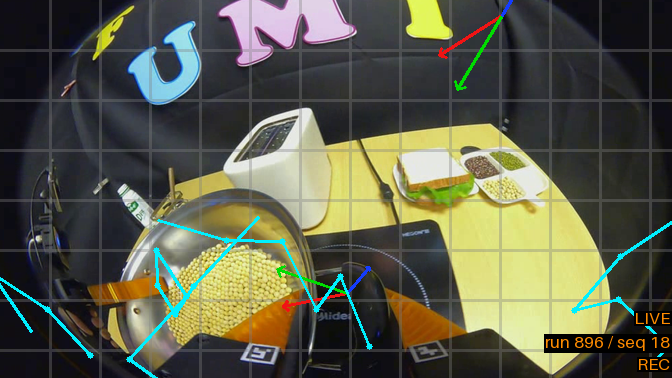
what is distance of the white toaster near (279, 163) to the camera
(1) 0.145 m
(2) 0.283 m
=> (2)
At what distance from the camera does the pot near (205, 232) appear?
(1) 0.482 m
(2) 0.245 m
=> (2)
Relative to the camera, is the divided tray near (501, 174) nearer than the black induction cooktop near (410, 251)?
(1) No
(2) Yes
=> (1)
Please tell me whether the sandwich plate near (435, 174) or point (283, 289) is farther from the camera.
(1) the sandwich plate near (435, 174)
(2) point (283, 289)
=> (1)
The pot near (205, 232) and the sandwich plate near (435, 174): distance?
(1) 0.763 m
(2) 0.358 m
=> (2)
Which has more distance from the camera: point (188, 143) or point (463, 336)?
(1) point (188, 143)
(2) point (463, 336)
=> (1)
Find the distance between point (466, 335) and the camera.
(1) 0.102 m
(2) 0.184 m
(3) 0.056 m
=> (3)
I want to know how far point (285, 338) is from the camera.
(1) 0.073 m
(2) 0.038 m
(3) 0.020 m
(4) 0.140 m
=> (1)
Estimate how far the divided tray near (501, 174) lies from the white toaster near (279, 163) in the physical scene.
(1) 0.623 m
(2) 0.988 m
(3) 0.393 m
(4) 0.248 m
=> (3)
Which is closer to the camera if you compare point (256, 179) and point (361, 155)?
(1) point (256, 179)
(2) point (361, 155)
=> (1)
